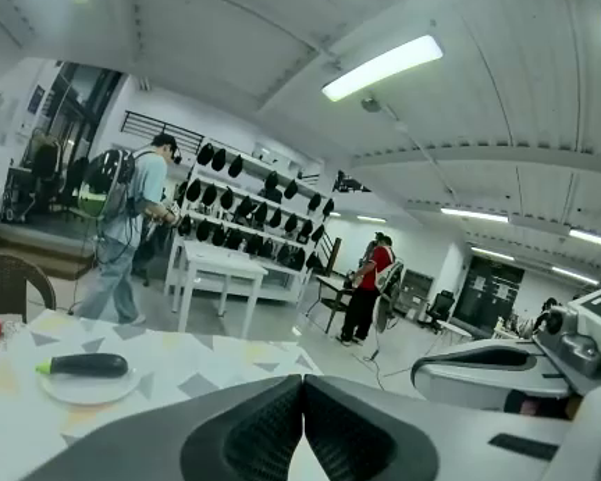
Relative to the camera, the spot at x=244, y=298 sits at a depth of 2.88 m.
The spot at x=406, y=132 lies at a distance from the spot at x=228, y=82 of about 2.43 m.
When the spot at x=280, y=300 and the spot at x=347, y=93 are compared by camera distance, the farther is the spot at x=280, y=300.
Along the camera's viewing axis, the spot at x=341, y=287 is 2.73 m out.
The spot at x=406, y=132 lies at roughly 2.25 m from the camera.
